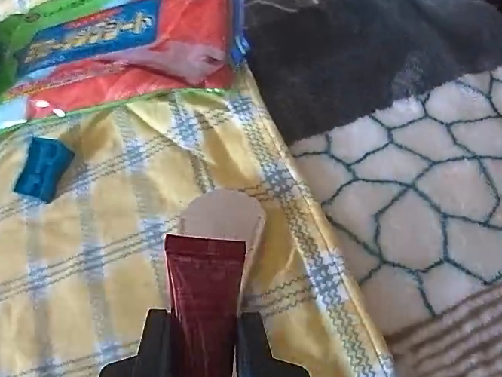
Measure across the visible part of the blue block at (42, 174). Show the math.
True size: about 3.4 cm
Edges: (32, 201), (56, 139)
Size in pixels = sqrt((56 - 32)^2 + (201 - 139)^2) = 66 px
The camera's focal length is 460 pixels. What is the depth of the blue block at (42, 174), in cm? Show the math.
Depth = focal length * true size / size in pixels = 460 * 3.4 / 66 = 23.7 cm
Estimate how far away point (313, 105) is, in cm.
21.0
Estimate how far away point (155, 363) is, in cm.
9.8
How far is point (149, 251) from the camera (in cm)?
19.1
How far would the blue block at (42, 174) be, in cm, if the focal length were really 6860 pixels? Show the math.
Depth = focal length * true size / size in pixels = 6860 * 3.4 / 66 = 353.4 cm
